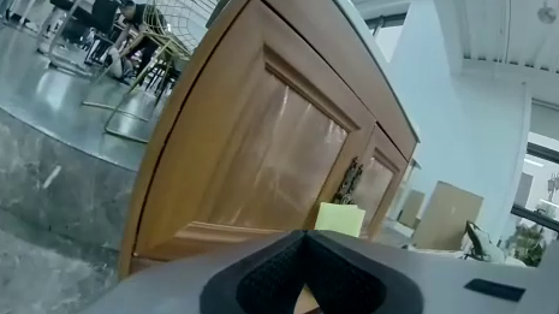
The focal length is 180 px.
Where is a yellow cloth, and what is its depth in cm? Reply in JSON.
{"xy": [343, 219], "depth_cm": 27.2}
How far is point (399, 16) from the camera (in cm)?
371.9
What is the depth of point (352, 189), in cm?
31.4
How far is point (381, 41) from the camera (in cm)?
383.3
